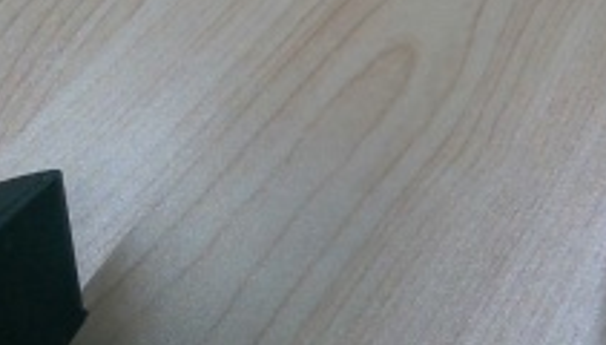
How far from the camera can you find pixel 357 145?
0.109m

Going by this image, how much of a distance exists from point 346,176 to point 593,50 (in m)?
0.054

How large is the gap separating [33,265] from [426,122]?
0.068 m

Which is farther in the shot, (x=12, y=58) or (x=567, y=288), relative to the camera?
(x=12, y=58)

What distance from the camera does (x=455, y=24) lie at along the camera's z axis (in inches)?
4.70

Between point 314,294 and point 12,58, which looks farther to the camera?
point 12,58

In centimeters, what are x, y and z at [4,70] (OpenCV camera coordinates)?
(-5.5, -1.9, 11.8)

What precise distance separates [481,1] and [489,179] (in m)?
0.039

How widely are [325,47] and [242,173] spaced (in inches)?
1.18

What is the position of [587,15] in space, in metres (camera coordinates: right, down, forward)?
(0.055, -0.030, 0.120)

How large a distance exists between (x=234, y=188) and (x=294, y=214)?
0.037ft

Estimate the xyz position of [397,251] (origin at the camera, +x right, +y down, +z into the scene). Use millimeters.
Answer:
(15, 13, 100)

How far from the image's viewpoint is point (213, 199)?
0.346 feet

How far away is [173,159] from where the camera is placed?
4.29 inches

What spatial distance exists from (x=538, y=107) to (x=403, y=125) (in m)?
0.025

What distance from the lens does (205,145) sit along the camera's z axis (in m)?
0.110

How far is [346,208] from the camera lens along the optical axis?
0.340 feet

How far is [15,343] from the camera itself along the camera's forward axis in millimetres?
72

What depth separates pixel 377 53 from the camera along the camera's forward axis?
11.7 cm

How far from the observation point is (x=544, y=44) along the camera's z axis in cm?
11.7
